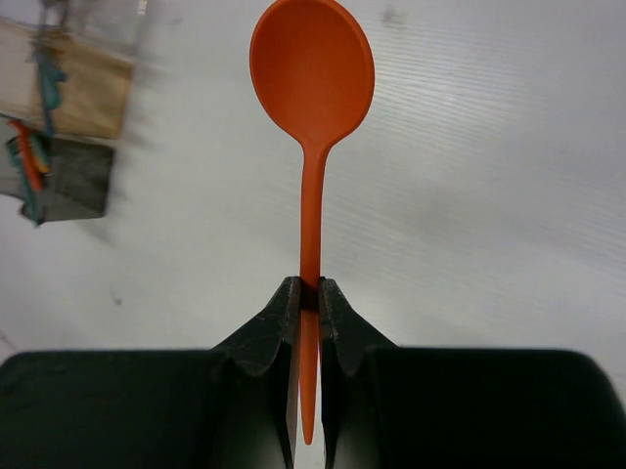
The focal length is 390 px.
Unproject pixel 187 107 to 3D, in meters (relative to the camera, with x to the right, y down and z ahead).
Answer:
(-0.107, -0.110, 0.336)

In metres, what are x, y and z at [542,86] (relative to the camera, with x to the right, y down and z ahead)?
(0.135, -0.085, 0.222)

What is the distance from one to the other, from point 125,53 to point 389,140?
0.262 meters

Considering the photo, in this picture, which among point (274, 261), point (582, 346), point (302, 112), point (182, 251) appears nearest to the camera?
point (302, 112)

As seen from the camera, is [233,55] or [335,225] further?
[233,55]

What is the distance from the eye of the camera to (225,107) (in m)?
0.318

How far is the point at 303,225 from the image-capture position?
5.34 inches

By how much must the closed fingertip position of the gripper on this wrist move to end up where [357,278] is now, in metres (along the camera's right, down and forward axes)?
(0.034, 0.012, 0.129)

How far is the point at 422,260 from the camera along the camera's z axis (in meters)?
0.258

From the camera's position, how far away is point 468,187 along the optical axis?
0.242m

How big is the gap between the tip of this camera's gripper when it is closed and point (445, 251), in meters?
0.135

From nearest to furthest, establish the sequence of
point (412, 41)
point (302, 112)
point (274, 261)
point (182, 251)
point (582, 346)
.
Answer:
point (302, 112) → point (582, 346) → point (412, 41) → point (274, 261) → point (182, 251)

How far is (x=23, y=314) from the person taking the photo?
1.530ft

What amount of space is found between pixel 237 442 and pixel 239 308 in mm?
281

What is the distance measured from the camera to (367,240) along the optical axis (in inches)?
10.75

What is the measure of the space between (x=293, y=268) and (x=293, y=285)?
16.7 centimetres

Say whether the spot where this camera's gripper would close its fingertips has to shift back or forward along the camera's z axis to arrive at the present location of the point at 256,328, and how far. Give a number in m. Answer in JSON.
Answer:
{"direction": "back", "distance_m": 0.056}

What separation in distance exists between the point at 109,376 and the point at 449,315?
24.9cm

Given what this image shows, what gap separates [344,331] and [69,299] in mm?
436

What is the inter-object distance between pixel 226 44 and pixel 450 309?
0.878 feet

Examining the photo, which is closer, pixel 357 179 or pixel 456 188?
pixel 456 188

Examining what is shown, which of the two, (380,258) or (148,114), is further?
(148,114)

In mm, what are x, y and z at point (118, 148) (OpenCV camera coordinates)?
(-187, -84, 376)

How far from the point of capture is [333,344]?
83 mm

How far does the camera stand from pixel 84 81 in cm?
32.2

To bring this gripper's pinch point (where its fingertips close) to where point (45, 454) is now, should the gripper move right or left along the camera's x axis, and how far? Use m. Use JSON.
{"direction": "left", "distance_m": 0.020}

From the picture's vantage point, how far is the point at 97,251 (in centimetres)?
40.0
